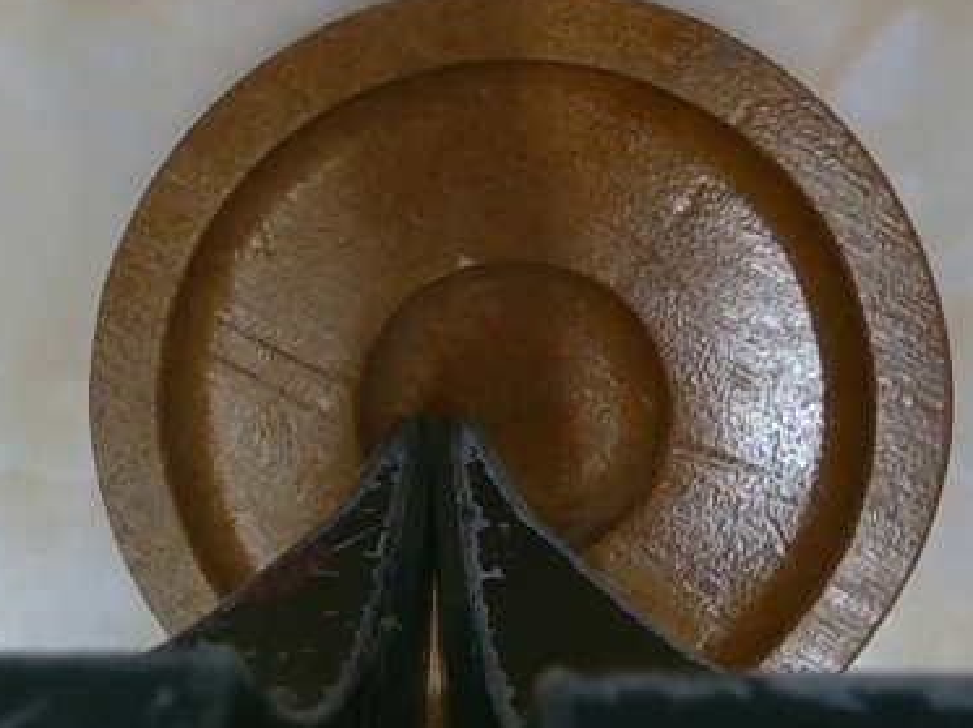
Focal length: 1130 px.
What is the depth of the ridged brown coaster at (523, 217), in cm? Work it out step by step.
True span ≈ 10.8 cm
Opposite edges: (105, 290), (946, 345)
Span in pixels = √((946 - 105)² + (345 - 290)²) = 843 px
Distance from the camera = focal length · true span / span in pixels = 1130 · 10.8 / 843 = 14.5 cm
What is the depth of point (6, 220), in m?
0.153
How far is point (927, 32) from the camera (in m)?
0.143
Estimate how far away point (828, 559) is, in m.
0.145
